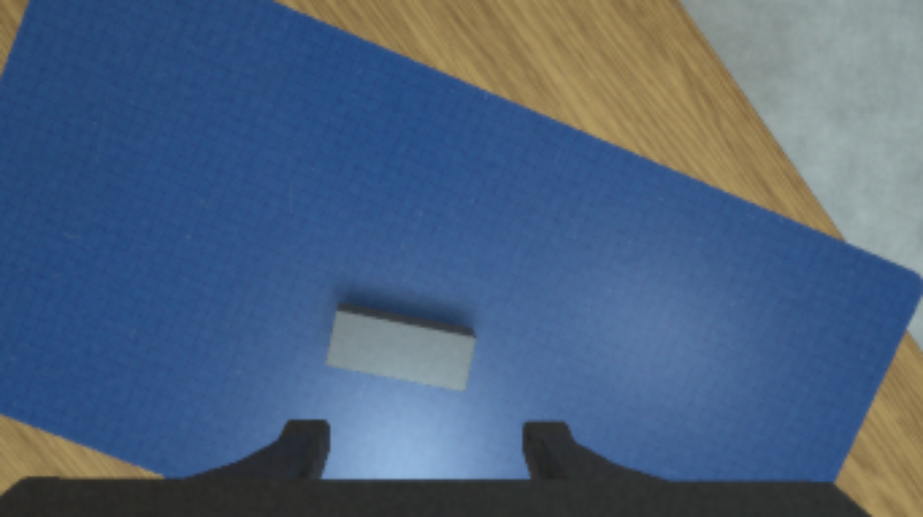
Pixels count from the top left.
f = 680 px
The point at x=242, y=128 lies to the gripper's left.
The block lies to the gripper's left.
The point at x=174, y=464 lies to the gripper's left.
